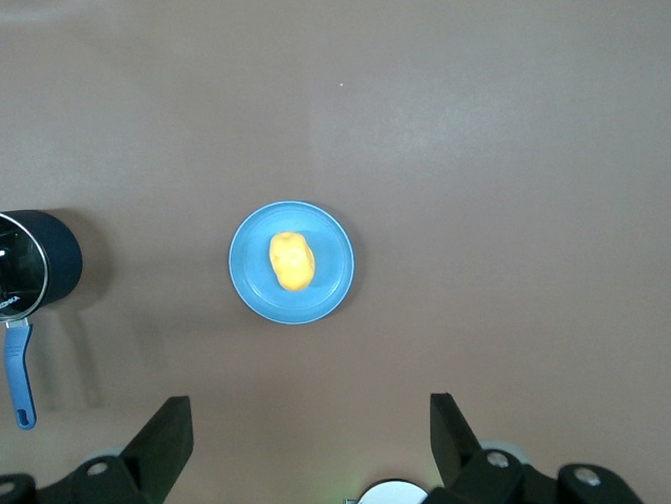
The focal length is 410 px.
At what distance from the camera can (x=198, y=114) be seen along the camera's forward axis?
0.62m

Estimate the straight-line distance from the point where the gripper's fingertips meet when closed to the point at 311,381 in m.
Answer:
0.55

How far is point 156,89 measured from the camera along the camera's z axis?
617 millimetres

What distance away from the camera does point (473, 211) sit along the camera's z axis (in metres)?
0.63

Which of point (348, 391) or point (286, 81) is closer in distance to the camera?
point (286, 81)

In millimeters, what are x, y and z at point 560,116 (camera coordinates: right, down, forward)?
(328, -203, 594)

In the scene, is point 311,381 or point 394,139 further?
point 311,381

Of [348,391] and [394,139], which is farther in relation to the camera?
[348,391]

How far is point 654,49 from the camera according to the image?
57.2 cm

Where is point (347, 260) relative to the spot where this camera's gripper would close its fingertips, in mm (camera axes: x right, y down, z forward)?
(26, -49, 467)

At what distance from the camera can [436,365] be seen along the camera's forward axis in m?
0.68

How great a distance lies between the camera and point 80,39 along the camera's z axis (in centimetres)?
61.0

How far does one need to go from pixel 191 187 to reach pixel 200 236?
80 millimetres

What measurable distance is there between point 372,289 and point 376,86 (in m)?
0.31

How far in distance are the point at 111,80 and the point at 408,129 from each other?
0.46 metres

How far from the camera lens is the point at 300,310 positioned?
2.143ft

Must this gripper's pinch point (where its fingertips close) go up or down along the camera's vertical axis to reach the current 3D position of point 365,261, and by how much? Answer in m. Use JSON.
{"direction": "up", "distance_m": 0.047}

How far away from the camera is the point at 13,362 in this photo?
1.982ft

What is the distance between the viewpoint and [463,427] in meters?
0.12

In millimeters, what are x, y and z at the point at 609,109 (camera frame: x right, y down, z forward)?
(398, -211, 589)

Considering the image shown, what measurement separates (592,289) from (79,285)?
0.84 meters

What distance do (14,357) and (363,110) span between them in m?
0.64

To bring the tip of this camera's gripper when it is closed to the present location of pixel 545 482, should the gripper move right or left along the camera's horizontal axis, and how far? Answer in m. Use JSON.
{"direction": "right", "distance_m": 0.064}

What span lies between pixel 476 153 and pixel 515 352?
1.074ft

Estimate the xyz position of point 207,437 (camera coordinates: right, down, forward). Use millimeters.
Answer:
(-235, 329, 723)
